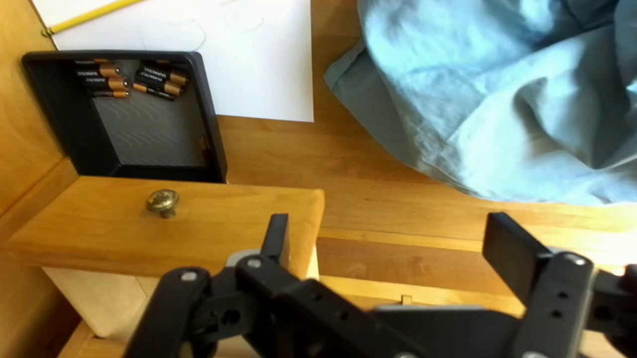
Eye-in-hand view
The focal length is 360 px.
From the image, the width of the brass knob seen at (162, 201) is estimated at 1.9 centimeters.
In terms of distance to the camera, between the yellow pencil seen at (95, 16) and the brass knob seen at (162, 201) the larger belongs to the yellow pencil.
